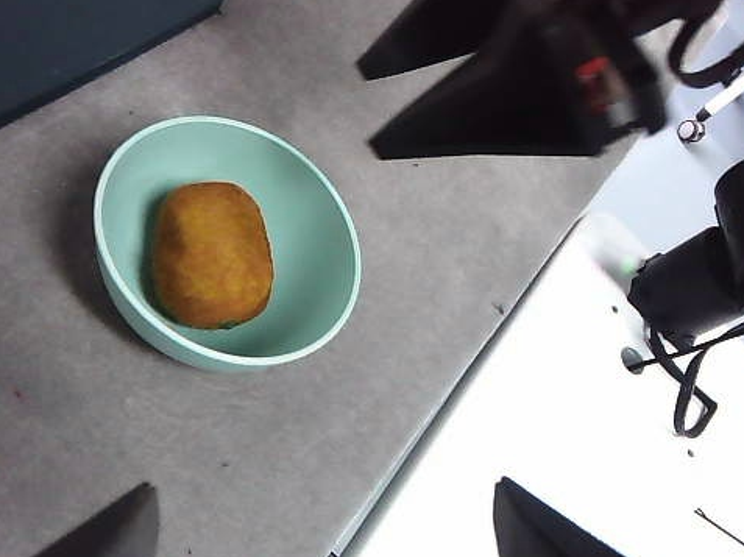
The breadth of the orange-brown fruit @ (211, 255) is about 5 centimeters.
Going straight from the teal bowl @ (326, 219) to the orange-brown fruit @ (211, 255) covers 7 centimeters.
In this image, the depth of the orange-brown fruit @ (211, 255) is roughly 31 centimeters.
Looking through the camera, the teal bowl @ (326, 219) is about 35 centimeters away.
